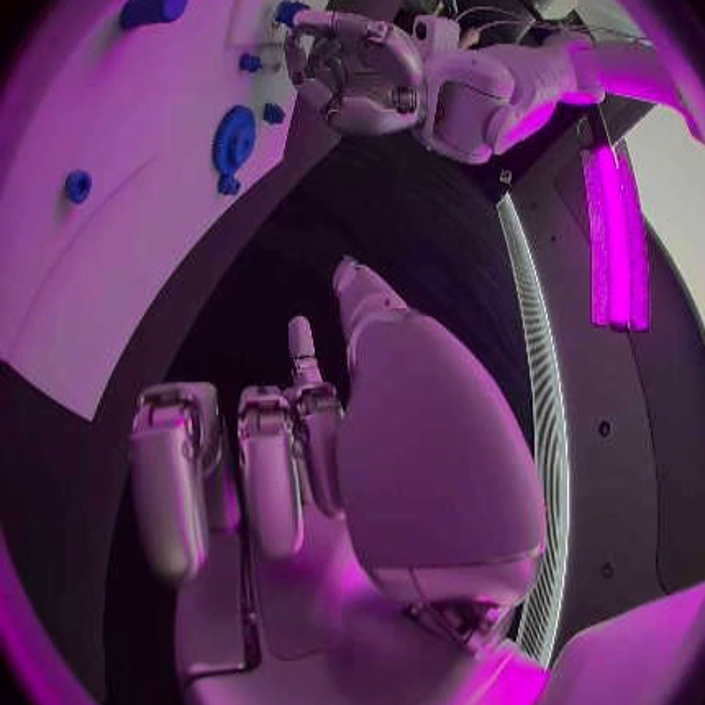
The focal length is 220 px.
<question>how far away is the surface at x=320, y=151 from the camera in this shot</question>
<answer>19.8 inches</answer>
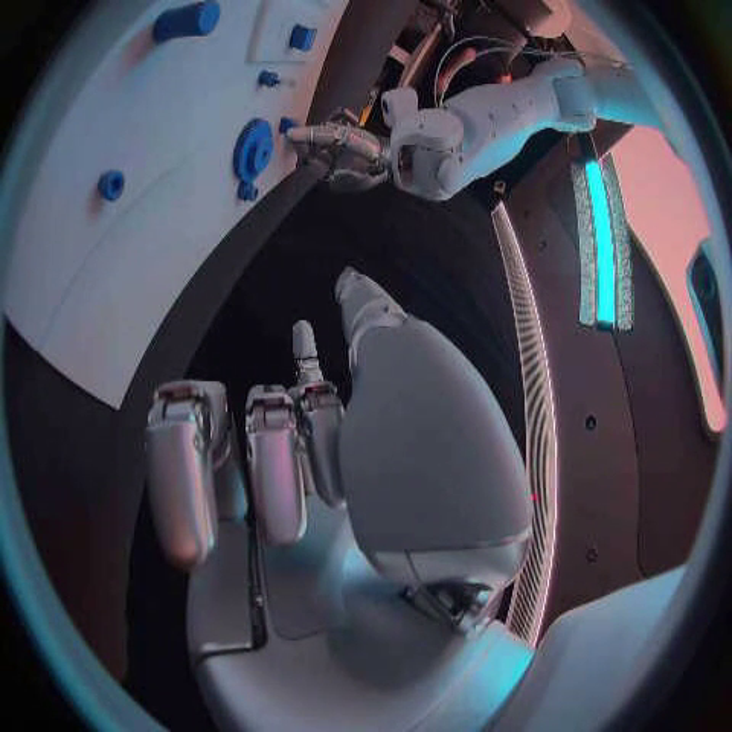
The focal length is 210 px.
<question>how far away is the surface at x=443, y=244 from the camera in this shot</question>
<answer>46.6 inches</answer>
